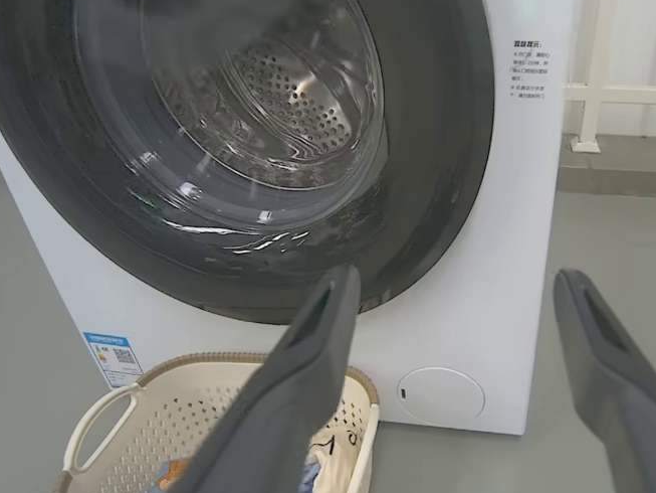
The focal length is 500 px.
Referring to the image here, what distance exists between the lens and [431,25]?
0.33 m

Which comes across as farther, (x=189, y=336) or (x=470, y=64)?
(x=189, y=336)

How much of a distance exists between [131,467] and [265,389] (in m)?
0.58

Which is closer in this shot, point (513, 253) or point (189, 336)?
point (513, 253)

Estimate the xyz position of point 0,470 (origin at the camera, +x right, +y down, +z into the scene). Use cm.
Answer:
(-38.4, 26.4, 69.6)

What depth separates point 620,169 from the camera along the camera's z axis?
105.7 cm

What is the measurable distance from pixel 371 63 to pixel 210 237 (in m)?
0.24

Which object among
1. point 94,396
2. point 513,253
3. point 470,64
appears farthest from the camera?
point 94,396

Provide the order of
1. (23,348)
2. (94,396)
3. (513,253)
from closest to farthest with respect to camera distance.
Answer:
(513,253) → (94,396) → (23,348)

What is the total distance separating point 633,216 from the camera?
0.98 m

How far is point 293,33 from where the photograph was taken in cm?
44.7

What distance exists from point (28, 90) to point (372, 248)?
336mm

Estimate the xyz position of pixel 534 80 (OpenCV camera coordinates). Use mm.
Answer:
(156, -127, 354)

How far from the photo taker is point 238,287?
1.717ft

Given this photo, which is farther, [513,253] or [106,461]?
[106,461]

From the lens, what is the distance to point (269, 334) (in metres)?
0.60

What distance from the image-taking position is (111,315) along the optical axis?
0.66 metres

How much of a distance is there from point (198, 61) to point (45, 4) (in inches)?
4.88

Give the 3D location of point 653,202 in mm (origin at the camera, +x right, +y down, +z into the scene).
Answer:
(741, -94, 1024)

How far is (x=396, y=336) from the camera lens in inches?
21.45

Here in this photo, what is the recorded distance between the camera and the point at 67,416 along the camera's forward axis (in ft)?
2.48

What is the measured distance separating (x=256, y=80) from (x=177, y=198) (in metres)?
0.14

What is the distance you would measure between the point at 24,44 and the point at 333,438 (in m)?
0.45
